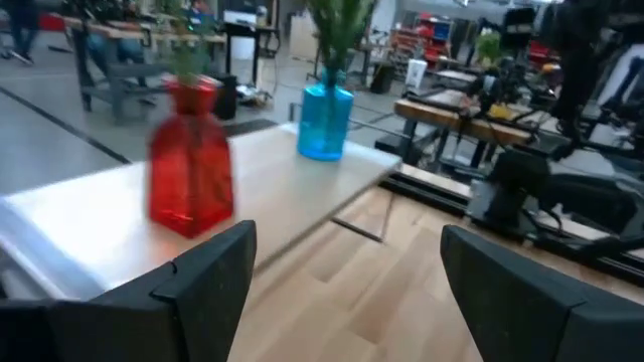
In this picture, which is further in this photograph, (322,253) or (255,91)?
(255,91)

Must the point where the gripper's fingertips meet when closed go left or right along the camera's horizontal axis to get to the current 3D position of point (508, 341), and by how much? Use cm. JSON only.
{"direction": "right", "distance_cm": 3.3}

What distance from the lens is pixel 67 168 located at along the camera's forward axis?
2.193 metres

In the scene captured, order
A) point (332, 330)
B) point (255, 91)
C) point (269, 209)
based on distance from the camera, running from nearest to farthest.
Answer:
point (269, 209), point (332, 330), point (255, 91)

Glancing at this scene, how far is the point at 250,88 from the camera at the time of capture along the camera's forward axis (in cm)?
429.7

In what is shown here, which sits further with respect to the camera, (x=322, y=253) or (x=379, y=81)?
(x=379, y=81)

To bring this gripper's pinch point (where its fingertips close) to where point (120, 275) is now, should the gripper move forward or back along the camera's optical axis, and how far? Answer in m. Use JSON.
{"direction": "forward", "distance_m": 0.093}

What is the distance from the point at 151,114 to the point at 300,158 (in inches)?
134.63

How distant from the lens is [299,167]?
39.5 centimetres

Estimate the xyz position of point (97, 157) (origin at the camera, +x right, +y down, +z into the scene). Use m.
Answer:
(-1.679, -0.195, 2.389)

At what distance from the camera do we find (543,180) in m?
0.563

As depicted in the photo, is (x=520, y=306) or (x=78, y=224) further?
(x=78, y=224)

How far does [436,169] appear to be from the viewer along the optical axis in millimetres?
2699

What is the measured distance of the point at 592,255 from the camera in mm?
566

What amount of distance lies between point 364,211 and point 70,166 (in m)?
2.416

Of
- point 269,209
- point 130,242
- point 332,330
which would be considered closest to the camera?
point 130,242

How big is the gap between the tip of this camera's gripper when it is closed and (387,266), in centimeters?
40.0

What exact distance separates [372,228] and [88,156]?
258.2 centimetres

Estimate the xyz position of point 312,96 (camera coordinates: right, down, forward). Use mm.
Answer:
(-14, -107, 399)

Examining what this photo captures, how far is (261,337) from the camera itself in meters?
0.348

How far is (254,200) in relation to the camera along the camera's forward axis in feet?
1.017

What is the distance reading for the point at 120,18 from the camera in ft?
9.532

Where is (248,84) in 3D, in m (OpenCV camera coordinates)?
(-1.017, -1.320, 4.349)

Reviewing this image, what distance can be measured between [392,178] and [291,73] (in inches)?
212.45

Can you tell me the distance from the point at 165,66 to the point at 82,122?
2.906 ft

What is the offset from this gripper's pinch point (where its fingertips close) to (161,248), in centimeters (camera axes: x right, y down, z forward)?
(-12.5, 2.7, 12.0)

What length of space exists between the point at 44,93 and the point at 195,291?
14.711 feet
